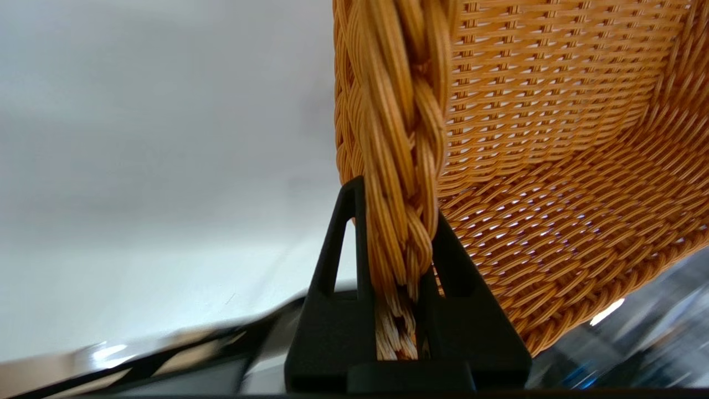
> How far from point 126,347 is point 203,62?
(a) 21 cm (b) 30 cm (c) 14 cm (d) 10 cm
a
> How far does point 203,62 lie from the point of view of this shot?
(a) 10 cm (b) 42 cm (c) 20 cm
c
> Which of point 130,326 or point 52,291 is the shorter distance from the camera?
(a) point 52,291 (b) point 130,326
a
> Compare the depth of point 26,197 and point 135,359; which is closer to the camera?
(a) point 26,197 (b) point 135,359
a
> Identify the one closer to the camera: point 126,347 or point 90,34.
(a) point 126,347 (b) point 90,34
b
> Please estimate how far point 90,34 lies from point 135,359.
(a) 36 cm (b) 22 cm
b
